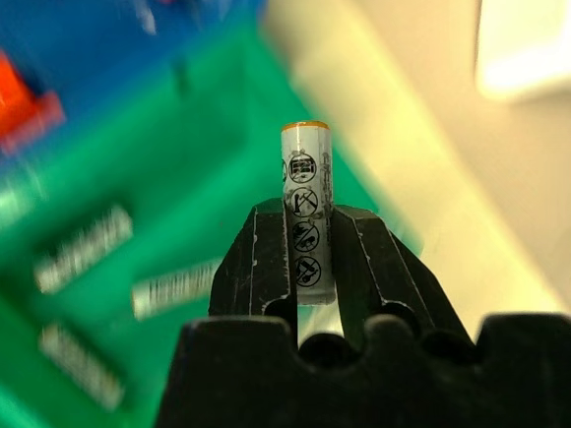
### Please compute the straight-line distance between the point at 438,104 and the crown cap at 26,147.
I don't see any crown cap in this image.

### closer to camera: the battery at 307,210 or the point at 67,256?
In the comparison between the battery at 307,210 and the point at 67,256, the closer to the camera is the battery at 307,210.

